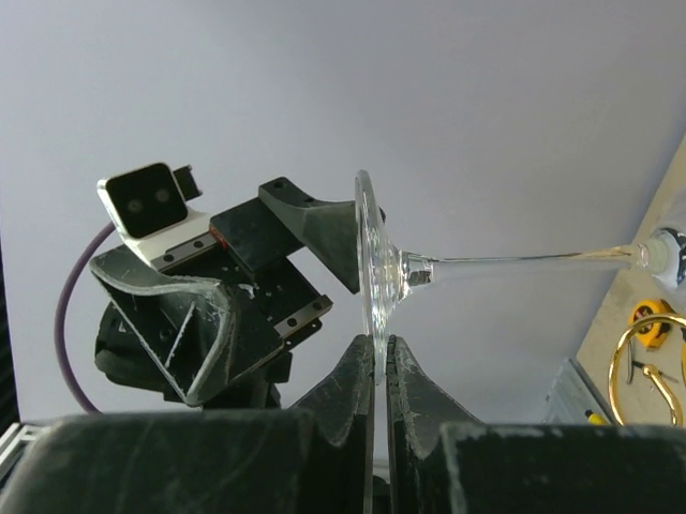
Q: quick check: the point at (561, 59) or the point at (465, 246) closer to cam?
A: The point at (561, 59)
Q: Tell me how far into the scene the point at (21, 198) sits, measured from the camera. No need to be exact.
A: 69 centimeters
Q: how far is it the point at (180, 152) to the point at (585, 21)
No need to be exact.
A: 56 centimeters
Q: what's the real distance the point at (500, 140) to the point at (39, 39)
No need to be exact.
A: 60 centimeters
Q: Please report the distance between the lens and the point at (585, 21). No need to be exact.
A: 56 centimeters
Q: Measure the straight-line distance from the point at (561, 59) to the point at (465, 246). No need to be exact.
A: 29 centimeters
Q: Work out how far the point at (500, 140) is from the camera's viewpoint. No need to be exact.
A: 63 centimeters
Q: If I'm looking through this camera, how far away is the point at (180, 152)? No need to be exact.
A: 66 centimeters
